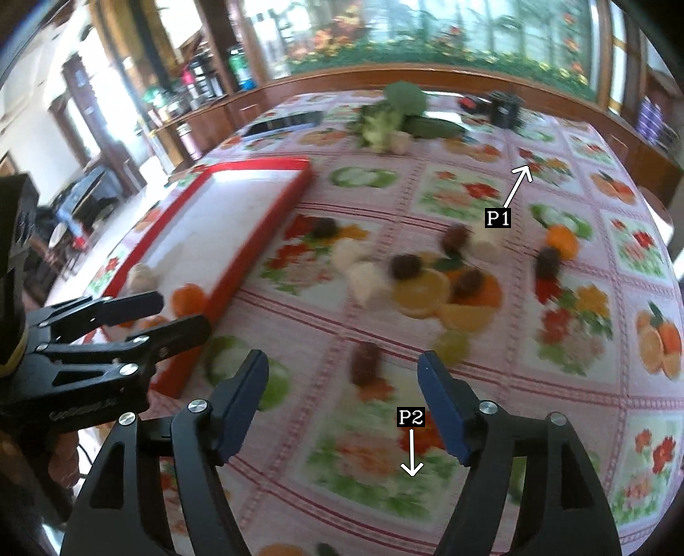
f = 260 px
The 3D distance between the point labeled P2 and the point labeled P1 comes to 37 cm.
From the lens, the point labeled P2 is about 12 cm away.
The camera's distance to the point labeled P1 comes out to 26 cm.
